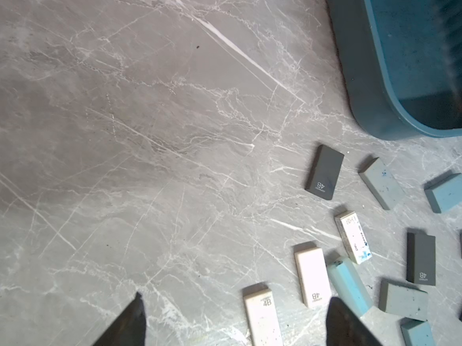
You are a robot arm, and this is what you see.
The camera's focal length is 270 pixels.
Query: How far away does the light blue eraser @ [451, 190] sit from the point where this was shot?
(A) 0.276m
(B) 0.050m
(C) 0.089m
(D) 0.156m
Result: A
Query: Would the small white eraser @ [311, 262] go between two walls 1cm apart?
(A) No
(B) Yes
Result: A
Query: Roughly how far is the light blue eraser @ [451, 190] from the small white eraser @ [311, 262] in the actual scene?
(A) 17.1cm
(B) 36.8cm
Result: A
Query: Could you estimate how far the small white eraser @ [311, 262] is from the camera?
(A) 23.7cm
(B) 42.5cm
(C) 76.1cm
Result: A
